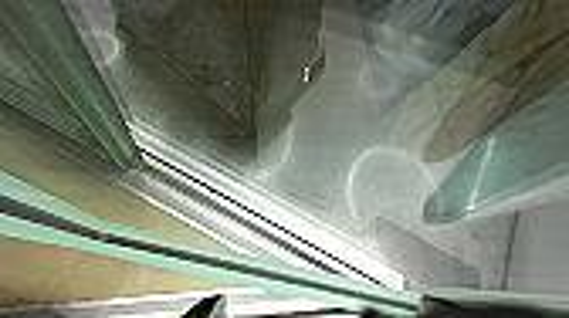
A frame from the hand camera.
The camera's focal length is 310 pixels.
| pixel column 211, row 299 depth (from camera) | 4.9 in. |
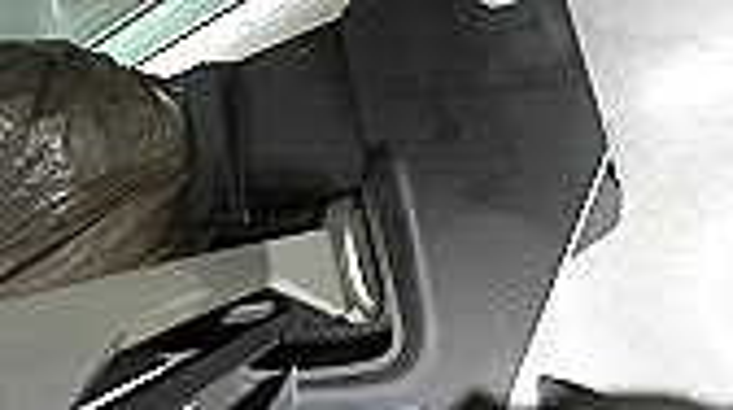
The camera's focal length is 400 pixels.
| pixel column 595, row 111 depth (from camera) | 13.9 in. |
